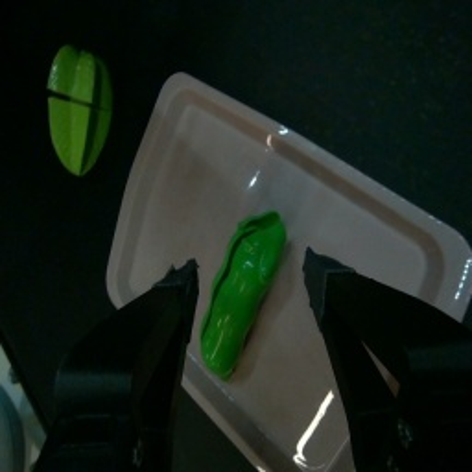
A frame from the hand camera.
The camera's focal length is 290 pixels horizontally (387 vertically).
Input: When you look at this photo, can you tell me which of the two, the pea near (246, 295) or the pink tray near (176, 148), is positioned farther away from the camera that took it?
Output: pink tray
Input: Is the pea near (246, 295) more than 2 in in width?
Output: no
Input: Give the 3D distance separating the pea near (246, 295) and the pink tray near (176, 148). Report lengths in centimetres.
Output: 11.2
